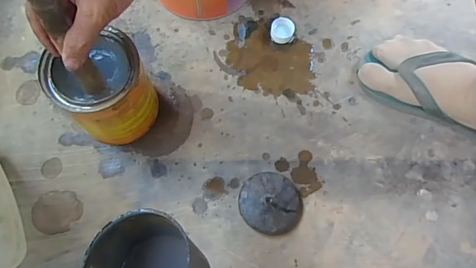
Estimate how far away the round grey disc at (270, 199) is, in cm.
48.1
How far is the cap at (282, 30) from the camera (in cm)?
56.4
